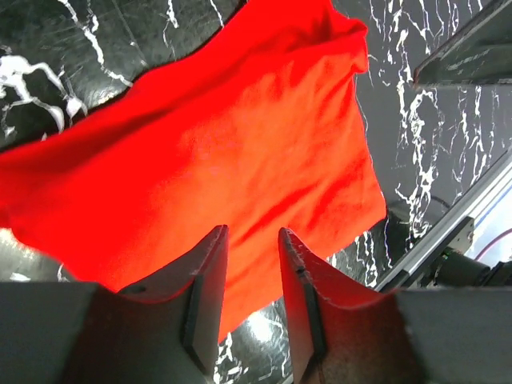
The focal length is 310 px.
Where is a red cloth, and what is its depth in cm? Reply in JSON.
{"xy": [241, 135], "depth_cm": 21.1}
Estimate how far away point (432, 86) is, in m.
0.198
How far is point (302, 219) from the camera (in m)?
0.261
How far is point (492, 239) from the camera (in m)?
0.639
